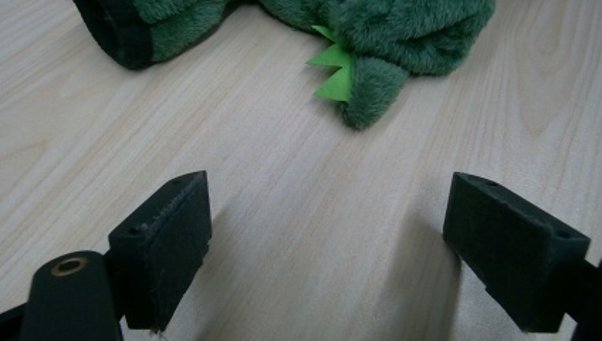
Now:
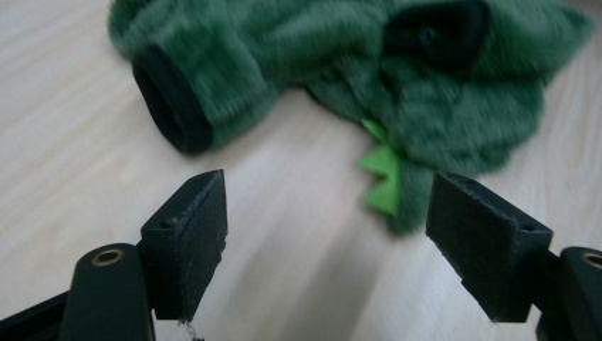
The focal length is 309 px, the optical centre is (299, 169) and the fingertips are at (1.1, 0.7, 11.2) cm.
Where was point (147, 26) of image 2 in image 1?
out of view
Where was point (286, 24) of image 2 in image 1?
out of view
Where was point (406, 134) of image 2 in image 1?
[349, 23]
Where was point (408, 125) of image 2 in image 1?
[350, 13]
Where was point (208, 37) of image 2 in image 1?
out of view
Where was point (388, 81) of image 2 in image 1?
out of view
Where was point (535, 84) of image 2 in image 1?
out of view
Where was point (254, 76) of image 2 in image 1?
out of view
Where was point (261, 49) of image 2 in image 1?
out of view
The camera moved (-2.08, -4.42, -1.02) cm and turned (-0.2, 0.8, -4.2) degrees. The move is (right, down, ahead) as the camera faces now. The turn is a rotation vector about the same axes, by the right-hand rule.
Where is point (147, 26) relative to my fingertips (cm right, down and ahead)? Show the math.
In image 1: out of view, so can't triangulate
Depth ≈ 15.5 cm
Right of the camera = (x − centre x) × depth / focal length = (147 − 299) × 15.5 / 309 = -7.6 cm
Down from the camera = (y − centre y) × depth / focal length = (26 − 169) × 15.5 / 309 = -7.2 cm
From the fingertips = (right, down, depth) − fingertips = (-7.6, -7.2, 15.5) − (1.1, 0.7, 11.2) = (-8.7, -7.9, 4.3) cm
Would closing now pinch that exact spot? no
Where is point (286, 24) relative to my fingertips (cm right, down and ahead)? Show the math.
In image 1: out of view, so can't triangulate
Depth ≈ 14.0 cm
Right of the camera = (x − centre x) × depth / focal length = (286 − 299) × 14.0 / 309 = -0.6 cm
Down from the camera = (y − centre y) × depth / focal length = (24 − 169) × 14.0 / 309 = -6.6 cm
From the fingertips = (right, down, depth) − fingertips = (-0.6, -6.6, 14.0) − (1.1, 0.7, 11.2) = (-1.7, -7.3, 2.8) cm
Would closing now pinch that exact spot? no
